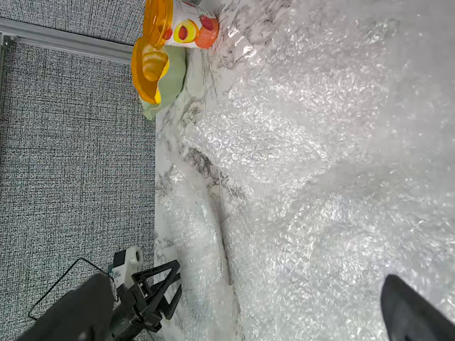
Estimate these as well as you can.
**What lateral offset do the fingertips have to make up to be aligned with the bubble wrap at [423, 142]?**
right by 5.0 in

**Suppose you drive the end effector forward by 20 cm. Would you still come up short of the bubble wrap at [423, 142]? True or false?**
false

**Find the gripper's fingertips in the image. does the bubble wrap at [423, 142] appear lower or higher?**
higher

